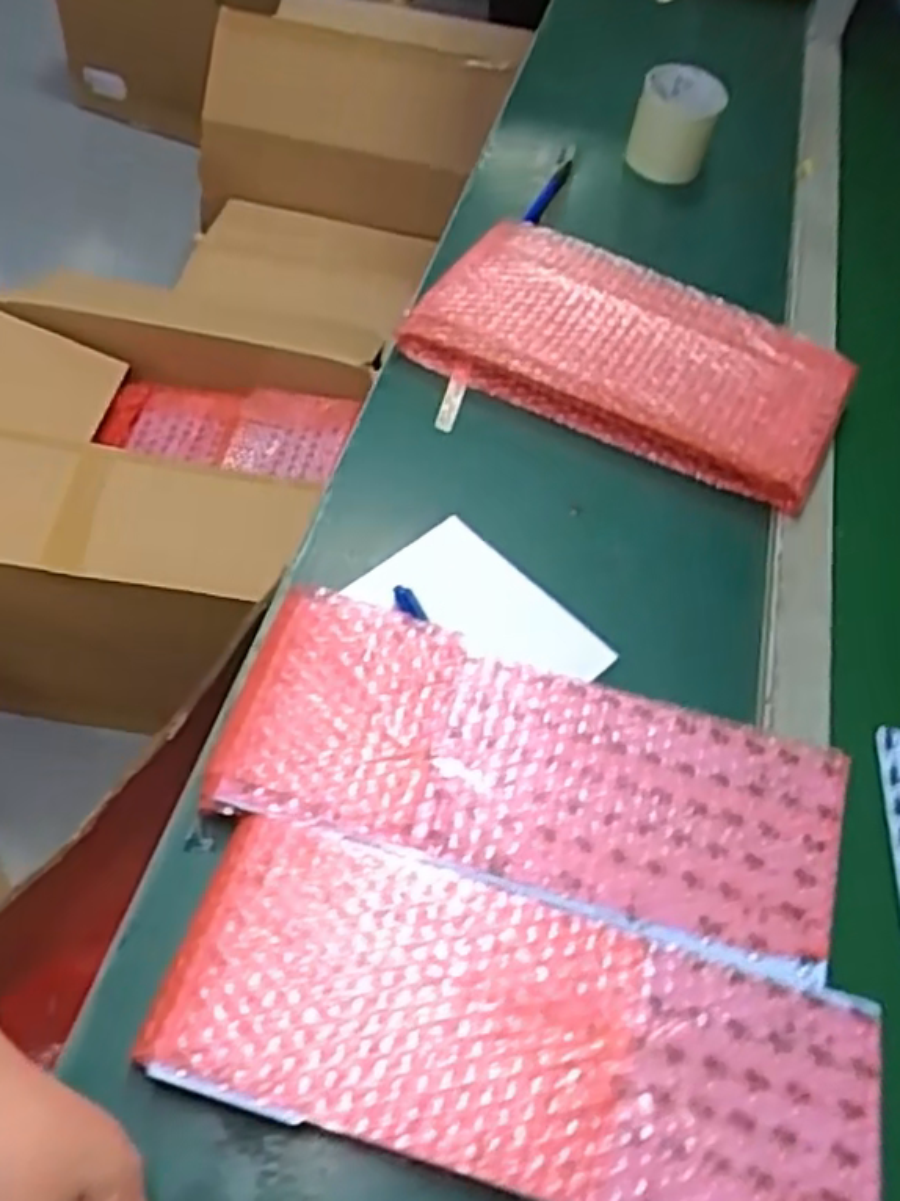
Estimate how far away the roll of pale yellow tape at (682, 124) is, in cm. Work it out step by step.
Endpoints: (693, 65), (657, 184)
True size ≈ 11.9 cm
Size in pixels = √((693 - 657)² + (184 - 65)²) = 124 px
Focal length ≈ 960 px
Distance from the camera = focal length · true size / size in pixels = 960 · 11.9 / 124 = 92.1 cm
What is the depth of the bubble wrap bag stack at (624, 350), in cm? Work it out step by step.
Endpoints: (433, 286), (829, 447)
True size ≈ 32.9 cm
Size in pixels = √((829 - 433)² + (447 - 286)²) = 427 px
Distance from the camera = focal length · true size / size in pixels = 960 · 32.9 / 427 = 74.0 cm
